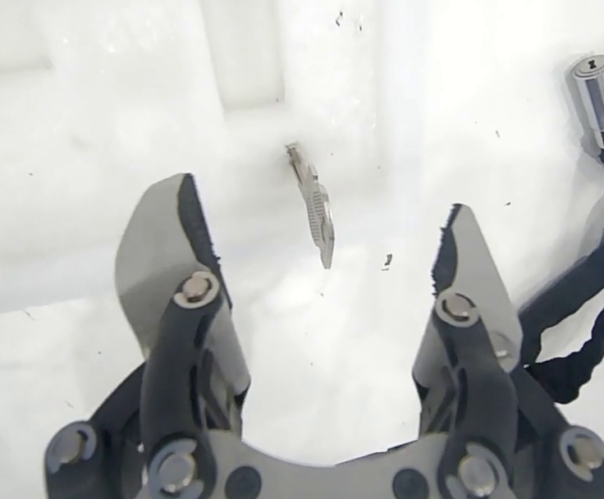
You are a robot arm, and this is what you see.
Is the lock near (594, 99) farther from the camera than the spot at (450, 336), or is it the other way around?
the lock near (594, 99)
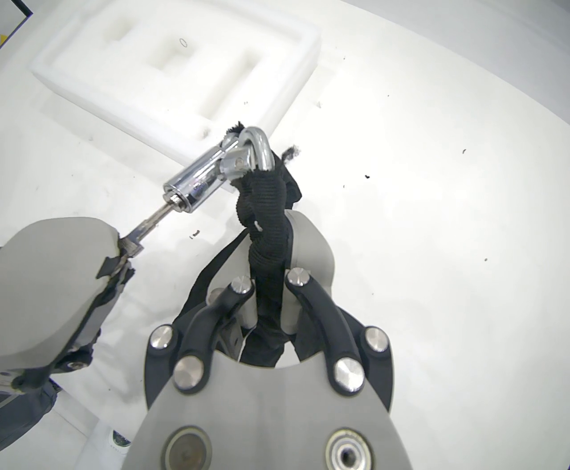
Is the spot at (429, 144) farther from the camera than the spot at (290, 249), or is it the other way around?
the spot at (429, 144)
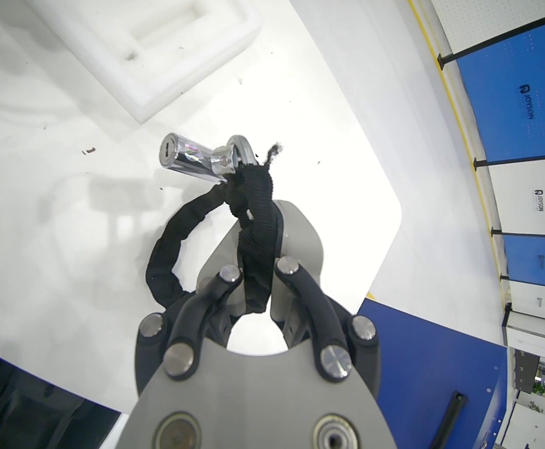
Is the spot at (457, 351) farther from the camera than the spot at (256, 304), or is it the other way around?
the spot at (457, 351)
